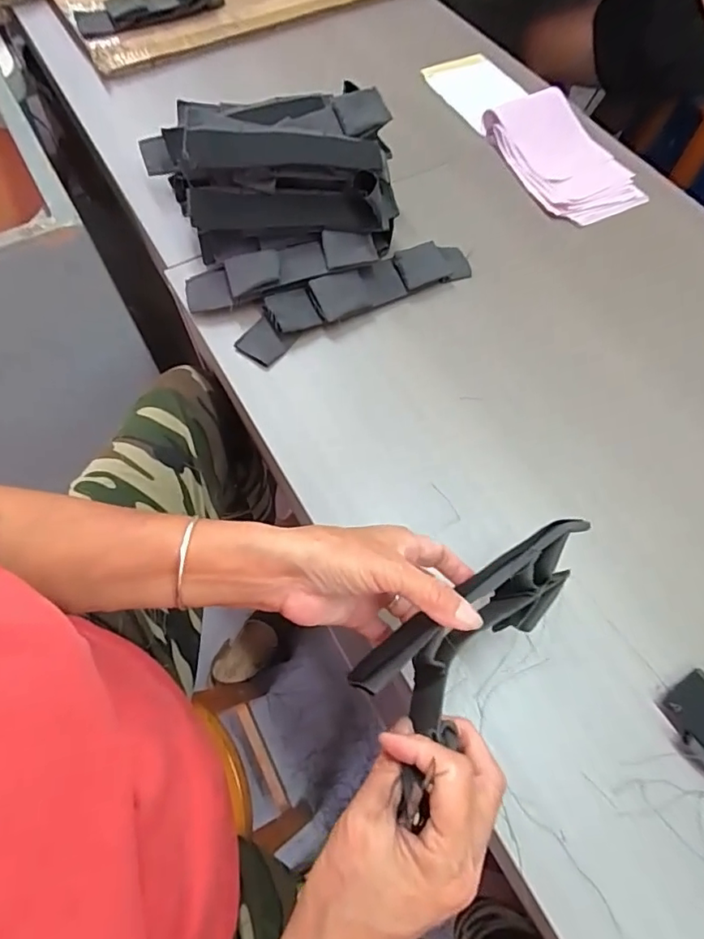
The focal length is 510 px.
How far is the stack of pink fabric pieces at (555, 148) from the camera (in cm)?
62.8
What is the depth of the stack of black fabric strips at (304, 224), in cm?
54.1
